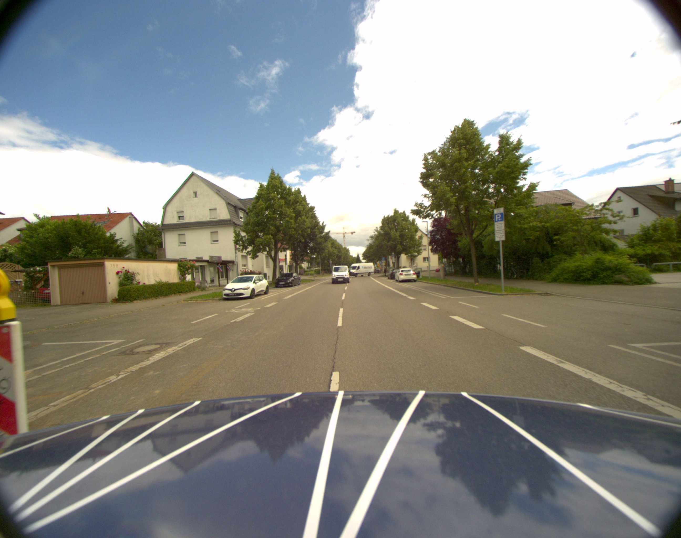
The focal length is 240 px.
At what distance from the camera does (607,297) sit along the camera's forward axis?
937 centimetres

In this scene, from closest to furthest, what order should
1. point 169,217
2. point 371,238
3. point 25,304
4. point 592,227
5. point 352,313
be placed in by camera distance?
point 352,313 < point 592,227 < point 25,304 < point 169,217 < point 371,238

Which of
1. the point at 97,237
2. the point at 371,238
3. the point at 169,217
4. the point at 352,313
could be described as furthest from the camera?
the point at 371,238

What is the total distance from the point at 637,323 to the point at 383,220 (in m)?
37.9

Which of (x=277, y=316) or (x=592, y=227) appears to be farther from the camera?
(x=592, y=227)

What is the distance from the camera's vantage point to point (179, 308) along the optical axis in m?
12.2

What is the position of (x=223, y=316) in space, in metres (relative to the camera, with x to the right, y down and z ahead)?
(-4.62, 1.78, 9.38)

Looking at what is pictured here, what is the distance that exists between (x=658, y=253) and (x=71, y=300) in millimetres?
35218

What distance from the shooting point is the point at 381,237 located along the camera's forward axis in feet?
134

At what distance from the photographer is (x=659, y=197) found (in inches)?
1253

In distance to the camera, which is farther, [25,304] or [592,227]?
[25,304]

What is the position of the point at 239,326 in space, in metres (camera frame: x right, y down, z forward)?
(-3.26, 1.74, 7.63)

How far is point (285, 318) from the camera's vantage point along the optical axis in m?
8.62

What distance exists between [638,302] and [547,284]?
5822 mm

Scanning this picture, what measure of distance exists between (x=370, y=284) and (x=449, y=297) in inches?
450

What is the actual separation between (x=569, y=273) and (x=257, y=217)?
2549 centimetres

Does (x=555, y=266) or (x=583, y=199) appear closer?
(x=555, y=266)

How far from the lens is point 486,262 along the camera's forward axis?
21091mm

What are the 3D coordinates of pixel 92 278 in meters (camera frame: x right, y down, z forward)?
(-14.02, 0.39, 13.46)

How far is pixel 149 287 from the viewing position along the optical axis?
14.4 meters

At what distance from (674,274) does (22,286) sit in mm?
37790

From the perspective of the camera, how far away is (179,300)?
1495 cm

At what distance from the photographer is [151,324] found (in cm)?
854
